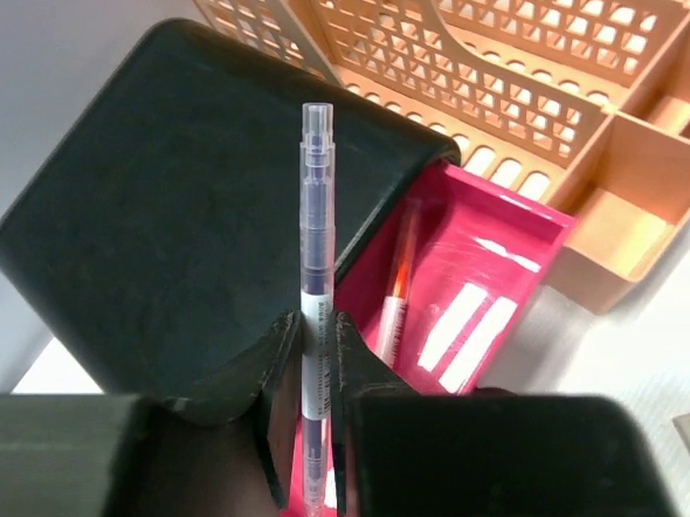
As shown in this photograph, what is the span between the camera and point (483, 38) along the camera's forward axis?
40.7 centimetres

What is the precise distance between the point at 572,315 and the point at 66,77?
0.416 metres

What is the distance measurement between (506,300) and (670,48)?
0.203m

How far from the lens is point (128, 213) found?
0.739 feet

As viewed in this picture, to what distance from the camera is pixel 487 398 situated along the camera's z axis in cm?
3.4

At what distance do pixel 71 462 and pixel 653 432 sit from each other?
345mm

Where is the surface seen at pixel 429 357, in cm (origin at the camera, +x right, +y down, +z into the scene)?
(3.9, 4.5, 21.0)

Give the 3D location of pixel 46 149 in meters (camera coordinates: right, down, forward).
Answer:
(-0.242, -0.088, 0.364)

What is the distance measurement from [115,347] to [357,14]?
0.299 meters

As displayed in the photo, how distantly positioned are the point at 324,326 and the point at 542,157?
0.941ft

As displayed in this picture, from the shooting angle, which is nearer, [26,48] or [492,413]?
[492,413]

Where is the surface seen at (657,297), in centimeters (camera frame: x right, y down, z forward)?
(20.9, 2.6, 30.9)

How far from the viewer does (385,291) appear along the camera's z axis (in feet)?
0.734

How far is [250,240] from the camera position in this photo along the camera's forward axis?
20.0cm

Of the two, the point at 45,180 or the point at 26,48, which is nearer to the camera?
the point at 45,180

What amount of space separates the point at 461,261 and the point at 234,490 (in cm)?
17.9

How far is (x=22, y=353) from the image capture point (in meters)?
0.443

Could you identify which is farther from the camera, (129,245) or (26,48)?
(26,48)

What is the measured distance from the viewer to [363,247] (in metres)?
0.187

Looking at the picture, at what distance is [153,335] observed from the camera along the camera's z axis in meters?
0.200

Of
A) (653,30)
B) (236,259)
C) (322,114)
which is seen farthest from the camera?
(653,30)

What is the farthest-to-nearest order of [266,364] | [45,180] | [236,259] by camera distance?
[45,180] > [236,259] > [266,364]

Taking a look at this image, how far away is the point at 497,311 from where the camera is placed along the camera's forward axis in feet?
0.675
